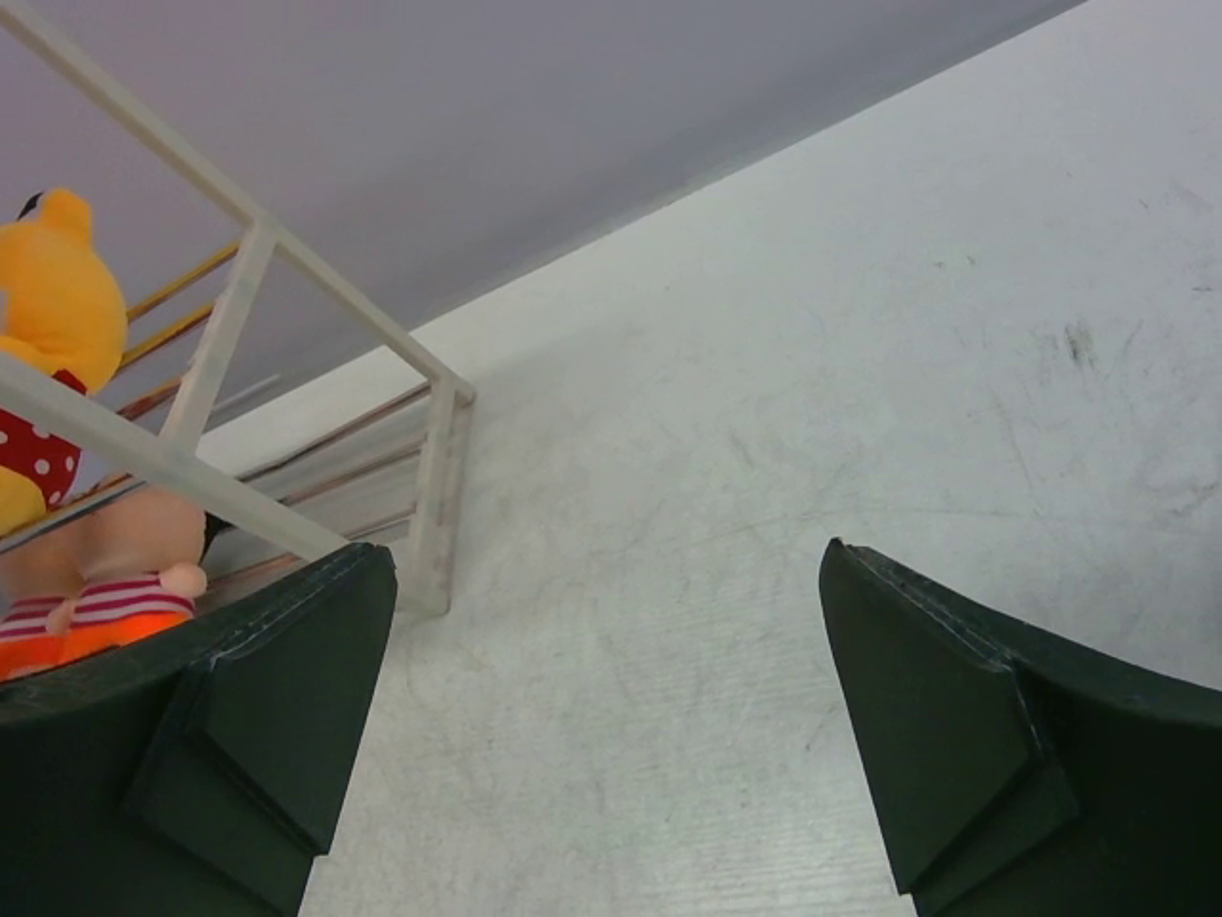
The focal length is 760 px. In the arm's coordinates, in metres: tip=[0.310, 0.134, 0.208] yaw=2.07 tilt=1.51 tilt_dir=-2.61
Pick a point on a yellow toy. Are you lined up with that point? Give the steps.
Yellow toy: pixel (62, 300)
Spot straight below the gripper: (889, 771)
Error right in the image ~ -0.321 m
Error up in the image ~ 0.231 m
Image right, in the arm's axes = (cos(yaw), sin(yaw)) = (cos(2.07), sin(2.07)) = (-0.479, 0.878)
Image up, in the arm's axes = (-sin(yaw), cos(yaw)) = (-0.878, -0.479)
Move = error right * image right + error up * image up = -0.321 * (-0.479, 0.878) + 0.231 * (-0.878, -0.479) = (-0.049, -0.392) m
Goal = tip + move = (0.310, 0.134) + (-0.049, -0.392) = (0.261, -0.258) m
Distance to move = sqrt((-0.049)**2 + (-0.392)**2) = 0.395 m
Lined up (within 0.02 m)? 0.395 >= 0.02, so no
